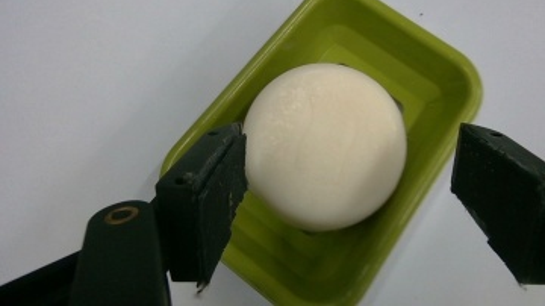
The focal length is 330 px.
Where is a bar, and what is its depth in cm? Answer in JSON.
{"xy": [326, 144], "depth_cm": 12.0}
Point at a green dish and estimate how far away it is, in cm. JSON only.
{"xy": [445, 70], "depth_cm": 15.5}
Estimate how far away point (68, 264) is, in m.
0.061
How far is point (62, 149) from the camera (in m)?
0.170
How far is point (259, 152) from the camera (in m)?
0.121
